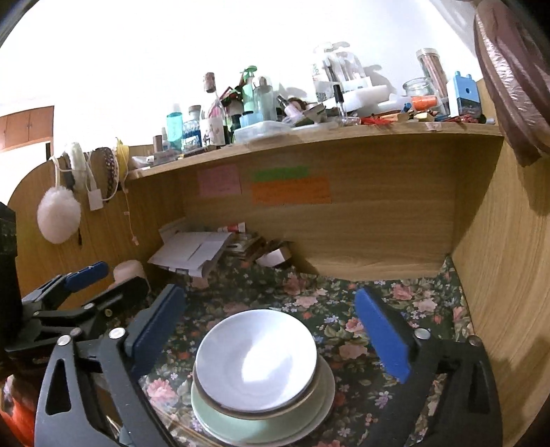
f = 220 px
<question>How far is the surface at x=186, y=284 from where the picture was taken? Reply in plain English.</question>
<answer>That's 52.3 cm.</answer>
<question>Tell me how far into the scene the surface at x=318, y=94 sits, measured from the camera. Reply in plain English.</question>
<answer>It's about 36.3 cm away.</answer>
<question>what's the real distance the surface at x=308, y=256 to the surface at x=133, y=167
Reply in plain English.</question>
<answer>Straight line: 50.7 cm.</answer>
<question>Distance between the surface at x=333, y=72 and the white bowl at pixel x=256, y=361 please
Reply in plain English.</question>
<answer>Looks like 54.0 cm.</answer>
